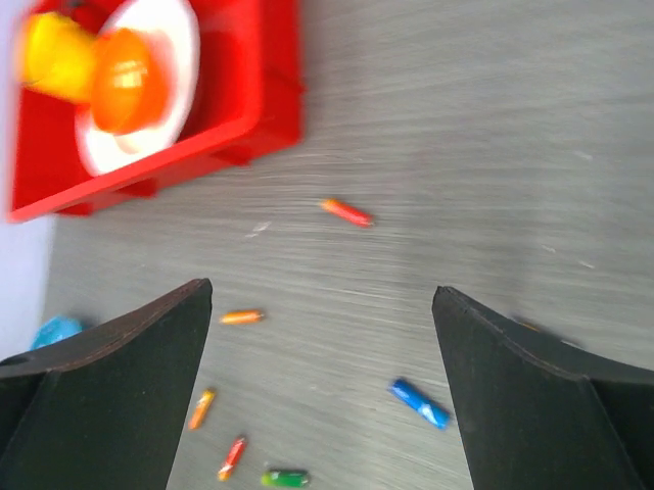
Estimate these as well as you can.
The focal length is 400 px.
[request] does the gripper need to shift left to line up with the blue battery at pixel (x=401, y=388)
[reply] no
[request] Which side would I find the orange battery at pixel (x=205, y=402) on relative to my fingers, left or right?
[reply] left
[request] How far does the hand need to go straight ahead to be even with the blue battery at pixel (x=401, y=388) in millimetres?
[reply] 18
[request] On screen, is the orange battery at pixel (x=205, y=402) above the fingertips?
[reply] no
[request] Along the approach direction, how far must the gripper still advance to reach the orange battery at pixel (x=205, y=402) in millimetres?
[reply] 43
